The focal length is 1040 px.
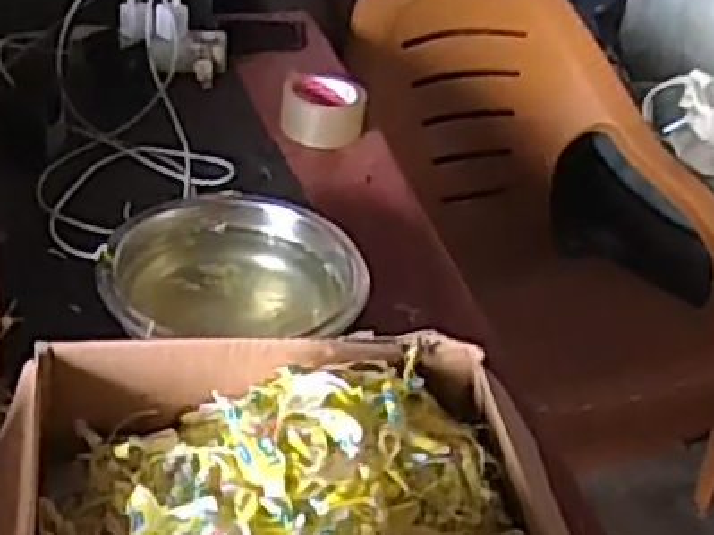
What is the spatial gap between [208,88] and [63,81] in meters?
0.180

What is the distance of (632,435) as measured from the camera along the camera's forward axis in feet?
5.647

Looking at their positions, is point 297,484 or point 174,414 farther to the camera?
point 174,414

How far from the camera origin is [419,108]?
166.1cm

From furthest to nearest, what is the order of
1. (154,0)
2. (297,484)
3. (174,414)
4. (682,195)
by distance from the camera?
(682,195)
(154,0)
(174,414)
(297,484)

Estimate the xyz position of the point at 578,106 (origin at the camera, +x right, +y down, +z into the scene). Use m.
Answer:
(0.361, -0.263, 1.704)

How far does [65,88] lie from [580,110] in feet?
2.895

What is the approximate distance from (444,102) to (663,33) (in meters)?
1.137

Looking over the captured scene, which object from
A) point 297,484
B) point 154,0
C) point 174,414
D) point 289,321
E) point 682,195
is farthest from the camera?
point 682,195

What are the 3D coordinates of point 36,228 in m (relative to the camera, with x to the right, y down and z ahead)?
(-0.319, -0.039, 1.018)

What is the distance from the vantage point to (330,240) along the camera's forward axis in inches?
36.38

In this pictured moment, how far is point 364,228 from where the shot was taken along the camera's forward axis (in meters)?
1.052

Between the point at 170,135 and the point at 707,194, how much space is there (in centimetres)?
88.5

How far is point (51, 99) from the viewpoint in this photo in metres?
1.184

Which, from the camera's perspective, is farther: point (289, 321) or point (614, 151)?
point (614, 151)

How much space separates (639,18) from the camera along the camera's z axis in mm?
2670

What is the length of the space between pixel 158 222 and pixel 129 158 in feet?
0.856

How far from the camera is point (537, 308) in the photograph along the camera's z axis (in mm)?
1757

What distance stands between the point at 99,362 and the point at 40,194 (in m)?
0.399

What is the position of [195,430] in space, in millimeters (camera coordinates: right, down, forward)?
(-116, 117, 749)

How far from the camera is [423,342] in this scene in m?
0.778

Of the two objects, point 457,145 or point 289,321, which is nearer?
point 289,321

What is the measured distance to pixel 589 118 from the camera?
171.2 cm
